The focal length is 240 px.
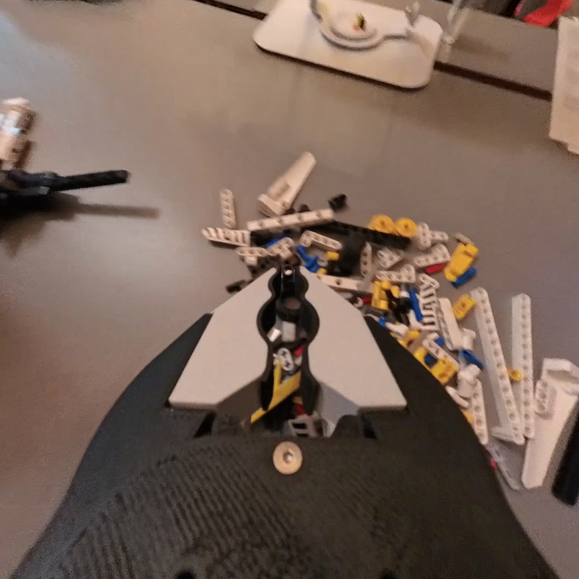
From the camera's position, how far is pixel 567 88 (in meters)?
0.300

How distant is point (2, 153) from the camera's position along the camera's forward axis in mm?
217

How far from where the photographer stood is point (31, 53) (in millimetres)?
286

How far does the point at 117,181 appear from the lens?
194 mm

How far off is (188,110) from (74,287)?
0.700ft

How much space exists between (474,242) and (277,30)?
361 mm

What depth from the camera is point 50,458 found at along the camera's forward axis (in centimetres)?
14.7

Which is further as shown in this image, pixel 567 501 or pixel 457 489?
pixel 567 501

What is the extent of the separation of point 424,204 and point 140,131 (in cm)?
29.2

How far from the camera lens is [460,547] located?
39mm

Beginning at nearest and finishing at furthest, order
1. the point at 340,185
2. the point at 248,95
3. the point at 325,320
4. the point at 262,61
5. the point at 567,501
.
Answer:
the point at 325,320 → the point at 567,501 → the point at 340,185 → the point at 248,95 → the point at 262,61

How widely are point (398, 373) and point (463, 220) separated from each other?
218mm

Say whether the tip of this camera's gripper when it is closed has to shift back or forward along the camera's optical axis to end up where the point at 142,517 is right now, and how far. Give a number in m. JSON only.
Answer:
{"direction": "back", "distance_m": 0.111}

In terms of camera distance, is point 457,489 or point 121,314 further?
point 121,314

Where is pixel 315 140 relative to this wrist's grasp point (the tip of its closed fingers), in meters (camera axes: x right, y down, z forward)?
(0.027, -0.142, 0.102)

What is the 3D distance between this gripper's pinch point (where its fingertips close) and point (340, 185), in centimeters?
12.8

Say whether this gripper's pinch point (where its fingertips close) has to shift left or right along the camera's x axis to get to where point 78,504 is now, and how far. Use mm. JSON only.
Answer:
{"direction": "left", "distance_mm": 40}

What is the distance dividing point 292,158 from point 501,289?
221 millimetres

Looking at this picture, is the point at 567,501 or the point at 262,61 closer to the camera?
the point at 567,501

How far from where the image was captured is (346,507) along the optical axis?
0.142 ft

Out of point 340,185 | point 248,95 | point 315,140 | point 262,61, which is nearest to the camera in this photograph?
point 340,185

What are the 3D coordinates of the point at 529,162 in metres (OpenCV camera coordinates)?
(0.251, -0.134, 0.255)

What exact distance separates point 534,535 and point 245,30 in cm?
55.8

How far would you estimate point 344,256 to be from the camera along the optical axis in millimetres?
178

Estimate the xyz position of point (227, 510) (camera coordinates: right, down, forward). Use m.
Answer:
(-0.011, 0.039, 0.043)

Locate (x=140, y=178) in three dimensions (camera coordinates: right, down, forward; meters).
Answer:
(-0.139, -0.104, 0.227)

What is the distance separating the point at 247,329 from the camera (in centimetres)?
8.7
